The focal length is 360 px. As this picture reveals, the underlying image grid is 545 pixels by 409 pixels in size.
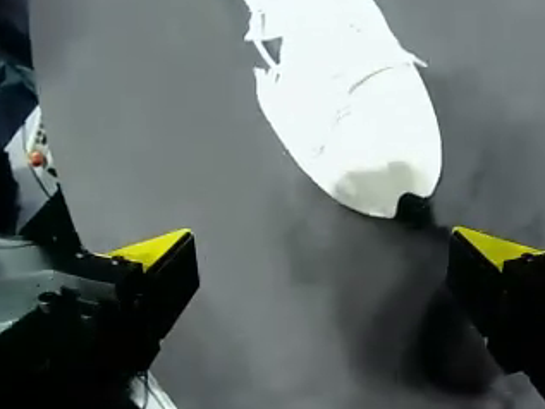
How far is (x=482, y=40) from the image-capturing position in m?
0.221

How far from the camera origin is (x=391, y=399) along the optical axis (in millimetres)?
271

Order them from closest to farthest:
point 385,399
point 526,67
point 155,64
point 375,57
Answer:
point 375,57
point 526,67
point 385,399
point 155,64

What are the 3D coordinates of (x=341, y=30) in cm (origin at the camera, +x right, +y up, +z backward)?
(3.7, 9.6, -18.2)

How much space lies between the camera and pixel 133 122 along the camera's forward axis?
337 mm

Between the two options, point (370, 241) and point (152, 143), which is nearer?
point (370, 241)

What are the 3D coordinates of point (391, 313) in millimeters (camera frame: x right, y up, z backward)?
(87, -89, -265)

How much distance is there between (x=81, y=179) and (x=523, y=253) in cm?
40.1

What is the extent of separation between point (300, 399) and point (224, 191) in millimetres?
200

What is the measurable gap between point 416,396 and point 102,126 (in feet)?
1.286

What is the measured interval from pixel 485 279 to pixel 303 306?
0.691 ft

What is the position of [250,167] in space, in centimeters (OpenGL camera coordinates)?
(-1.8, 3.0, -29.4)

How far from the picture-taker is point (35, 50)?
40.6cm

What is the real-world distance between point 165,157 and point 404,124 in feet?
0.711

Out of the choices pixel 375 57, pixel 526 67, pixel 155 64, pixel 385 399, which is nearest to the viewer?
pixel 375 57

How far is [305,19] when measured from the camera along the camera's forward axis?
18.5cm

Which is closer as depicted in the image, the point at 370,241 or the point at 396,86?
the point at 396,86

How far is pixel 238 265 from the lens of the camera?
0.305 m

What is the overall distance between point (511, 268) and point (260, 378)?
28.3 centimetres

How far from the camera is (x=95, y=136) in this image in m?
0.358

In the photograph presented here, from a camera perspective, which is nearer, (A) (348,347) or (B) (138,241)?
(A) (348,347)

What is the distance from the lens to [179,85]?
1.032 ft

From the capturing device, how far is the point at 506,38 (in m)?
0.213
